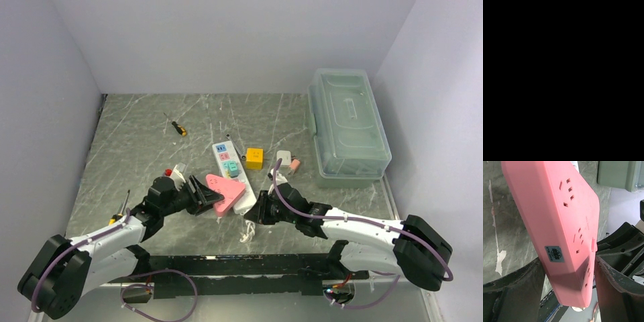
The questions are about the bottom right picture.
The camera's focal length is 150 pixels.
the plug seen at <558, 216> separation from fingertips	2.6 inches
